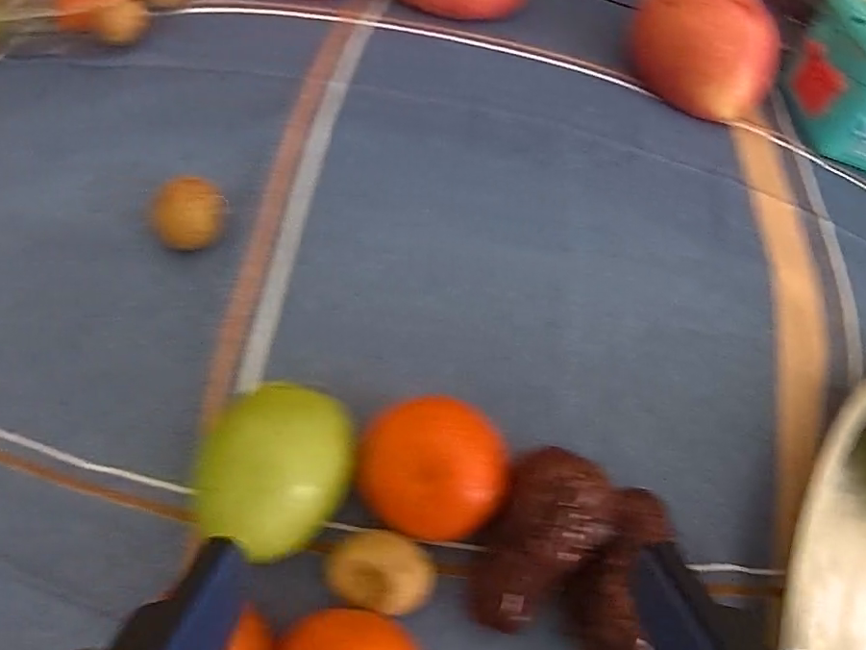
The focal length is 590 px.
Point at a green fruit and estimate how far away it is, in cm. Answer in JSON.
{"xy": [276, 470], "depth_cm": 14.1}
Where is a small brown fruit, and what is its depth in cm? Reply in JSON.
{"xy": [379, 571], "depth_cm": 14.7}
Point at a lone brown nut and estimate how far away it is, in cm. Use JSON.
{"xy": [186, 211], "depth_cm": 17.7}
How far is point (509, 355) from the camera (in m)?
0.191
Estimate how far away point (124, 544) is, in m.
0.156
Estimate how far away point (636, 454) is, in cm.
18.6
